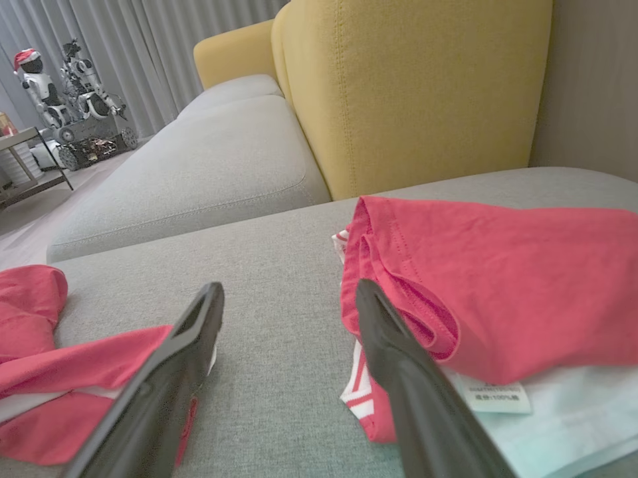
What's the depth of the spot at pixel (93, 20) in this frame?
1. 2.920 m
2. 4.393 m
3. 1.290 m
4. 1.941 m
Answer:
1
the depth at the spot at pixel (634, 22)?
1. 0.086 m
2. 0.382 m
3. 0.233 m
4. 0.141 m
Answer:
2
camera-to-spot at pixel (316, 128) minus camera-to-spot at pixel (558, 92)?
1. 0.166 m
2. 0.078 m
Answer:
1
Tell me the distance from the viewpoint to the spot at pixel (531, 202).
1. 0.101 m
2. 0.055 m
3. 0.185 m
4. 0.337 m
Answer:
4
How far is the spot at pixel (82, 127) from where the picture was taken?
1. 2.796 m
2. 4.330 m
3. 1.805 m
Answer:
1
